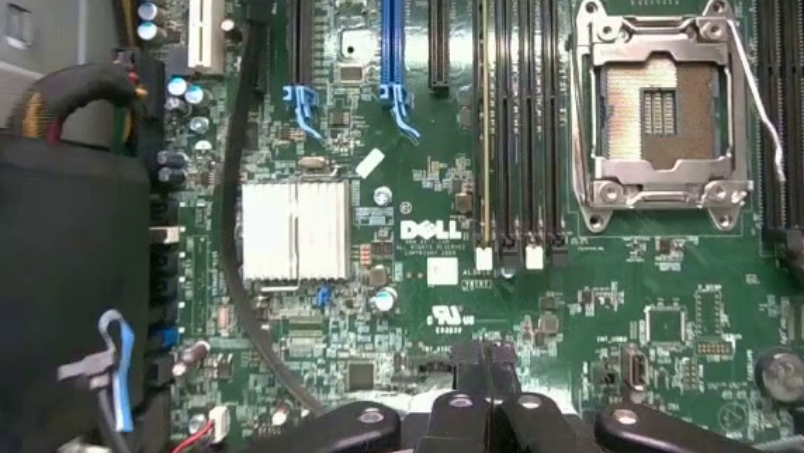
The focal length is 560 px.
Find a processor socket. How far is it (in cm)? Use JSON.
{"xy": [657, 124], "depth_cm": 24.1}
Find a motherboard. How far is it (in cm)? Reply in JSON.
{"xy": [539, 131], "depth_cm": 24.1}
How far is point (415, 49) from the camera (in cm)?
24.6
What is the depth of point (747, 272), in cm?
23.9
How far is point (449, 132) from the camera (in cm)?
24.5
